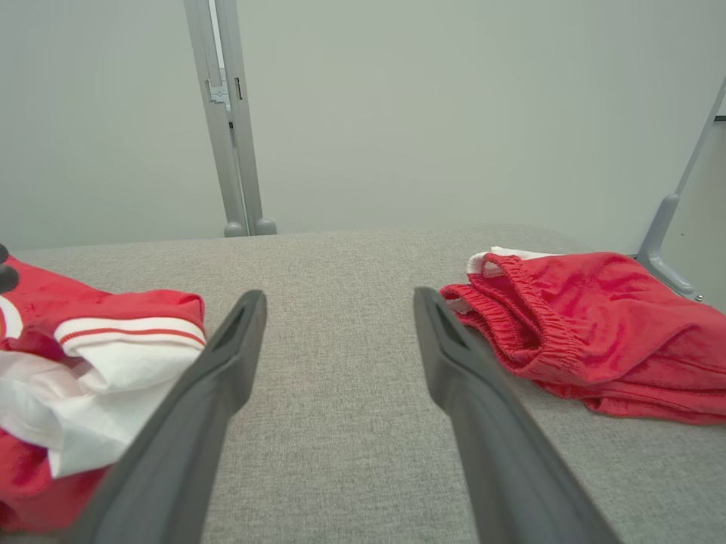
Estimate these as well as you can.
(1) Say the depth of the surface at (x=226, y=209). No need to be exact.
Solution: 71 centimetres.
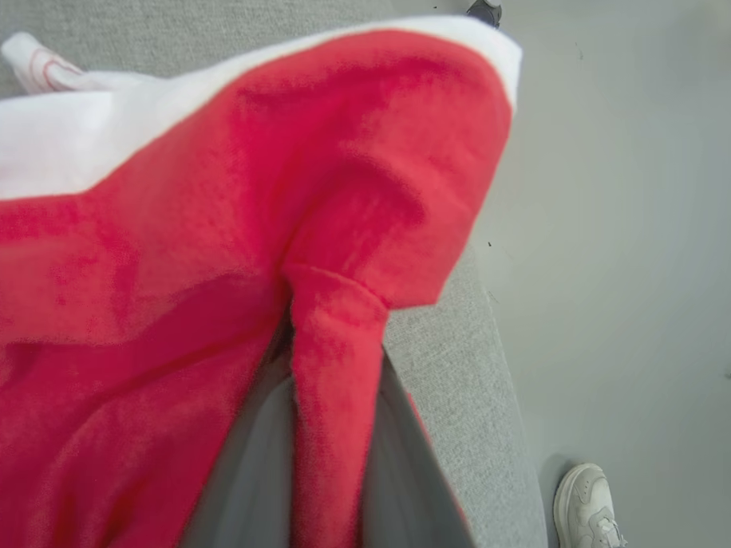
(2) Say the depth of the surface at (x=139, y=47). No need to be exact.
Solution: 13 centimetres.
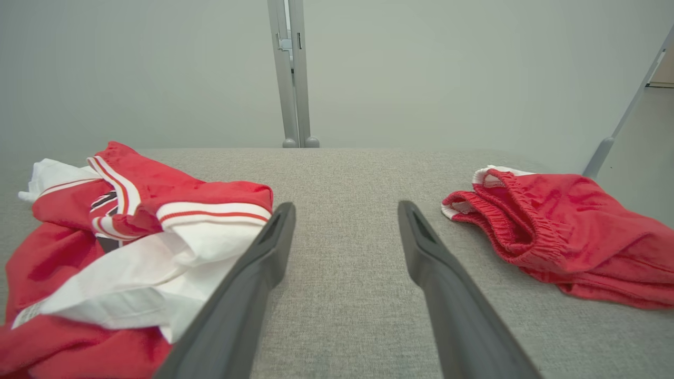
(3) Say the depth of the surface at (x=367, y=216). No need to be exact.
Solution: 26 centimetres.
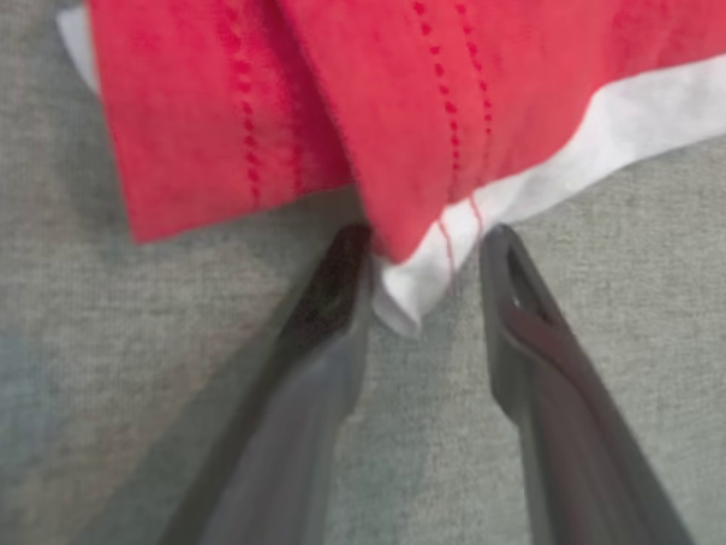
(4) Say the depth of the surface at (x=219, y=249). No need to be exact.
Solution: 8 centimetres.
